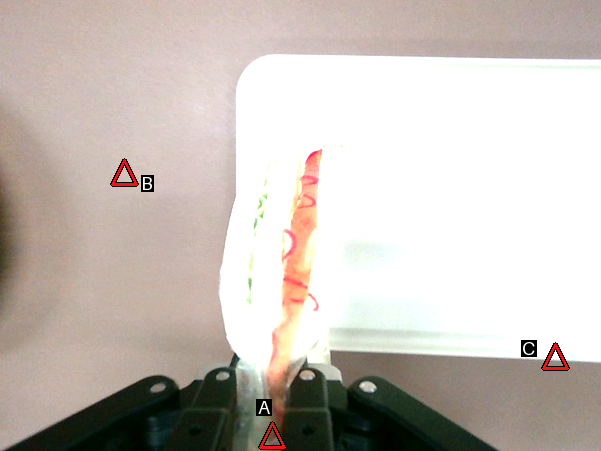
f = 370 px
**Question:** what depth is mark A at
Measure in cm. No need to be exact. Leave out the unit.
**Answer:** 12

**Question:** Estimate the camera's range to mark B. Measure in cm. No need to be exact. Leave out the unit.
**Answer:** 34

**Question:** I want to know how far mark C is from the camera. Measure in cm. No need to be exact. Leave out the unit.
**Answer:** 35

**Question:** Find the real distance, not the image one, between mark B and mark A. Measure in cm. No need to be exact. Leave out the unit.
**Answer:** 30

